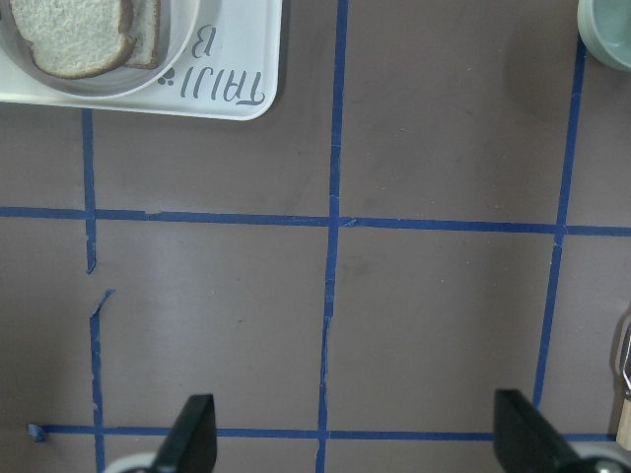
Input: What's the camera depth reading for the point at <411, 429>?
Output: 51.1 cm
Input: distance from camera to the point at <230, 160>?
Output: 45.4 cm
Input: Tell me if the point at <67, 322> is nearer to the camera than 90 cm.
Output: yes
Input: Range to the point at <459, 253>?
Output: 47.8 cm
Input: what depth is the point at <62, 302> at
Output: 47.0 cm
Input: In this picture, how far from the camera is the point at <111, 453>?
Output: 50.3 cm
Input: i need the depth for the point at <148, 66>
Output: 42.2 cm
